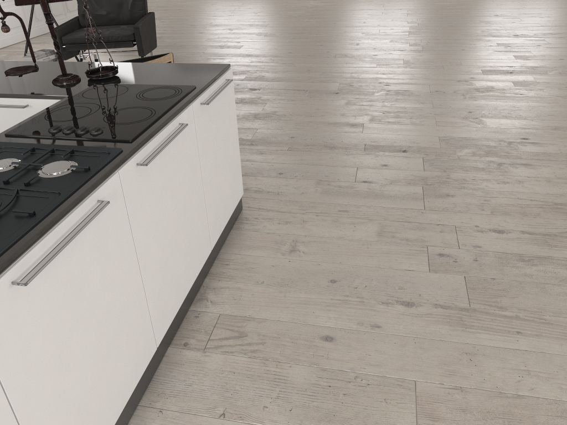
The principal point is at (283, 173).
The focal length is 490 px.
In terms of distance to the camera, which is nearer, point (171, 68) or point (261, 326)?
point (261, 326)

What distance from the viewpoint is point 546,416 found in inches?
65.8

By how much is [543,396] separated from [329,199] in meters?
1.57

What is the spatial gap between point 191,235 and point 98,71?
101 centimetres

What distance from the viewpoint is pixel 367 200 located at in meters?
3.00

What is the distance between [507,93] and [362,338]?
3.49 metres

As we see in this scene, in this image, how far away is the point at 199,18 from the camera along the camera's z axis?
909 cm

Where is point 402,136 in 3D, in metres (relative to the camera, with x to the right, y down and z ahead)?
(0.93, -0.29, 3.83)

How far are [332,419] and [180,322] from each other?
30.6 inches

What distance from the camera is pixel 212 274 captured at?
2420mm

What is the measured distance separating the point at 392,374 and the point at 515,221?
1335mm

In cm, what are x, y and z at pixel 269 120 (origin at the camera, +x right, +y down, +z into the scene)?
(-12, -46, 426)

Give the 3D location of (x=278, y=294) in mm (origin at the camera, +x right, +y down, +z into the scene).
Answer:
(-24, 561, 2274)

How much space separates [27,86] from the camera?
2350mm

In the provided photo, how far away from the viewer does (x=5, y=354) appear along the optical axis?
43.4 inches

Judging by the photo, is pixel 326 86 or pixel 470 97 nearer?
pixel 470 97

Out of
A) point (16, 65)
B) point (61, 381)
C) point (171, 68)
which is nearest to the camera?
point (61, 381)

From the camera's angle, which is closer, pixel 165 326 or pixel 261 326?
pixel 165 326

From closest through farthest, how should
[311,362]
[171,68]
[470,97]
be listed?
[311,362] < [171,68] < [470,97]

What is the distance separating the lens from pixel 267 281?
7.74 ft

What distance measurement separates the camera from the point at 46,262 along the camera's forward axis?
1.17m

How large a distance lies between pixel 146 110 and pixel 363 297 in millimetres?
1253

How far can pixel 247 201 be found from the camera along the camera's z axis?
3046mm
